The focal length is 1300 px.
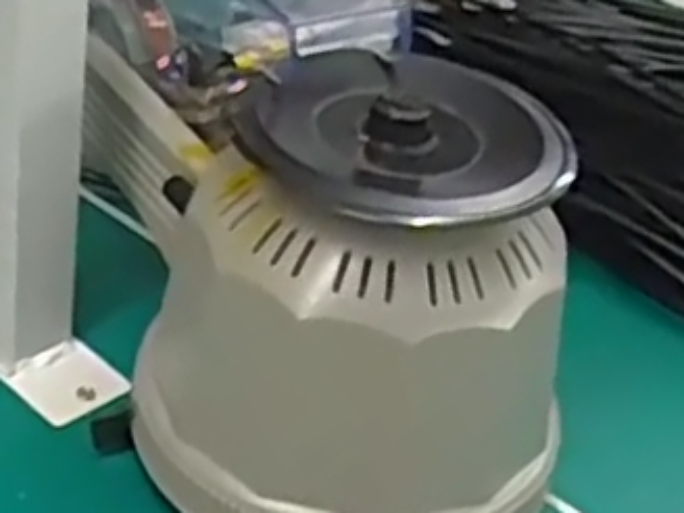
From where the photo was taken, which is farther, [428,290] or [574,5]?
[574,5]

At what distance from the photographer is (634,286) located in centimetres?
62.8

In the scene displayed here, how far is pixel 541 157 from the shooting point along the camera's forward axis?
0.444 metres

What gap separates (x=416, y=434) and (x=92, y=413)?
5.07 inches

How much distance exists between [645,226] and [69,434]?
0.295 meters

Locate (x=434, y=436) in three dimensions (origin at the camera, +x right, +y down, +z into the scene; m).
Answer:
(0.033, 0.065, 0.475)

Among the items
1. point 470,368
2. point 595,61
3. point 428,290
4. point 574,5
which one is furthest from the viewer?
point 574,5

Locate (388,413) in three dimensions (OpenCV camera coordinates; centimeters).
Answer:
(1.7, 5.7, 47.5)

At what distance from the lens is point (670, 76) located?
2.541 ft

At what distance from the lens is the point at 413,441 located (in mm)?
478

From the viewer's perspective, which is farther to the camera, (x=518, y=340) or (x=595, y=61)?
(x=595, y=61)

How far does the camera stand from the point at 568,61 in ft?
2.249

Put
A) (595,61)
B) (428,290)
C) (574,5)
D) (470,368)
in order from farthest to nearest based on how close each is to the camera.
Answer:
(574,5) → (595,61) → (470,368) → (428,290)

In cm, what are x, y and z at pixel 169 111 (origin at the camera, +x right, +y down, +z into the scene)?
(-6.9, -5.8, 51.3)

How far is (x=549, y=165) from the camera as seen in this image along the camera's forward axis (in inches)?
17.34

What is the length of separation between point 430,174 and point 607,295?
0.223 meters

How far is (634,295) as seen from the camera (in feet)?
2.058

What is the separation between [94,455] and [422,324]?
0.495 ft

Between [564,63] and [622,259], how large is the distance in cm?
11.8

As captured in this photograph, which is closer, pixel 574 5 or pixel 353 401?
pixel 353 401

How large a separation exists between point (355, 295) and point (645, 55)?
1.443ft

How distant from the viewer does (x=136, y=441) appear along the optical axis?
48.5 centimetres

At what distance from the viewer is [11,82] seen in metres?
0.449
